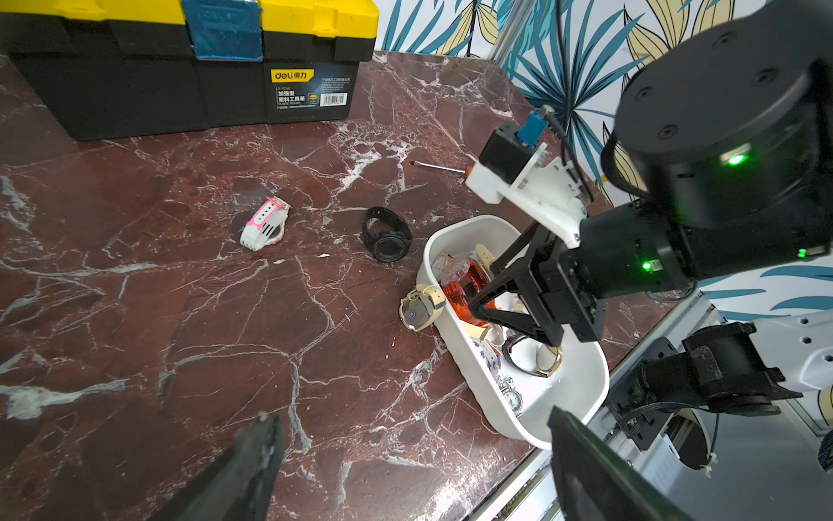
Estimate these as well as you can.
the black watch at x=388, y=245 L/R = left
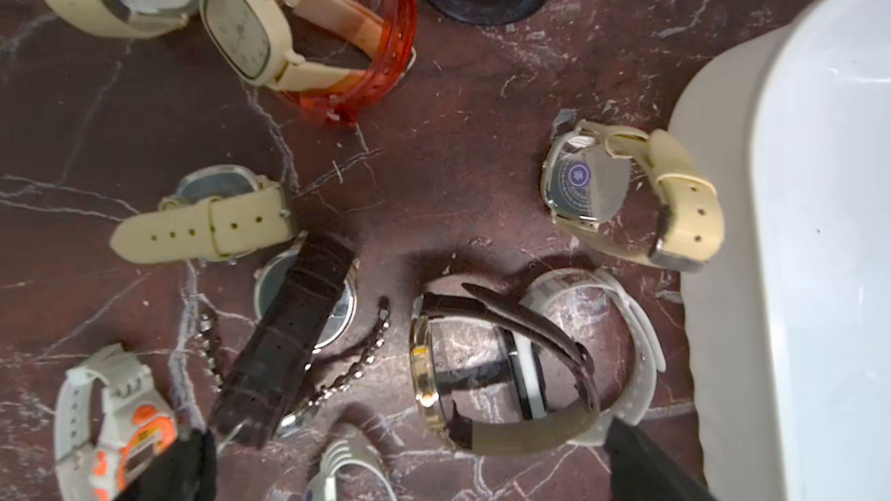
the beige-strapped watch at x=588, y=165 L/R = right
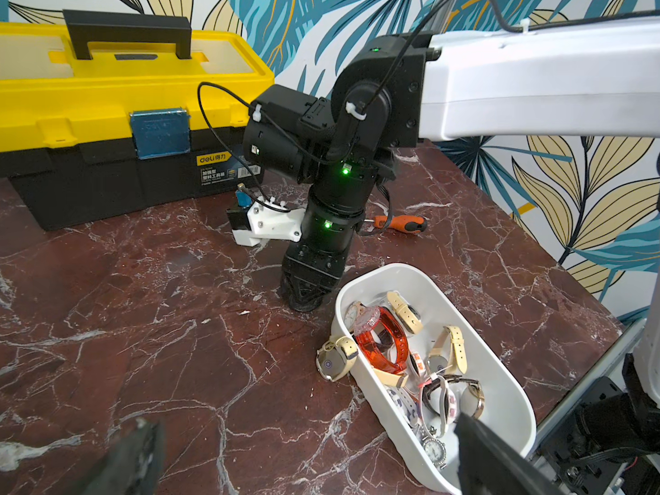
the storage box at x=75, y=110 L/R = left
